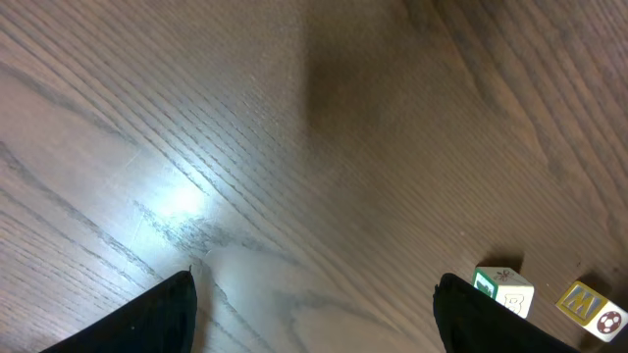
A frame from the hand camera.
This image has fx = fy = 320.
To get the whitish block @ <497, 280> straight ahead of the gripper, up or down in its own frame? For pointing at the whitish block @ <497, 280>, the required vertical shift in the gripper's frame is down.
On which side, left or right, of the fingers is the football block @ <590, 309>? The side of the gripper that the football block @ <590, 309> is on is the right.
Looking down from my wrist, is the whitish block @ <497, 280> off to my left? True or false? false
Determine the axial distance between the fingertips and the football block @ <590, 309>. In the gripper's forward direction, the gap from the tips to the football block @ <590, 309> measures 11.6 cm.
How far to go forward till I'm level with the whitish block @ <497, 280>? The whitish block @ <497, 280> lies ahead of the gripper tips, along the gripper axis, by 11.4 cm.
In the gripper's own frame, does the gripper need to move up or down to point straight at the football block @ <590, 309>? In the gripper's own frame, the vertical direction toward the football block @ <590, 309> is down.
